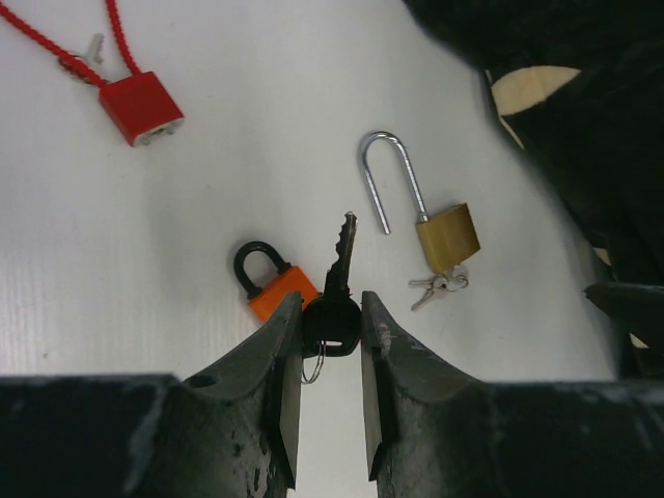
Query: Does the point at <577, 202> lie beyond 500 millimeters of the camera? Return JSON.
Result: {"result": false}
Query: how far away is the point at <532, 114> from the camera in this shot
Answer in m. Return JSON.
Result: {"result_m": 0.353}
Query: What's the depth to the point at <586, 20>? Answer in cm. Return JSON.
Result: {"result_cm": 30.0}
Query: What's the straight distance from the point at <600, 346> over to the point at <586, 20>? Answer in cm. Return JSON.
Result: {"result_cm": 37.5}
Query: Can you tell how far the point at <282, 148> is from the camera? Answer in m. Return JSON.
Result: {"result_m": 0.282}
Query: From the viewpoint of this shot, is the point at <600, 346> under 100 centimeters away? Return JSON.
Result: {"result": true}
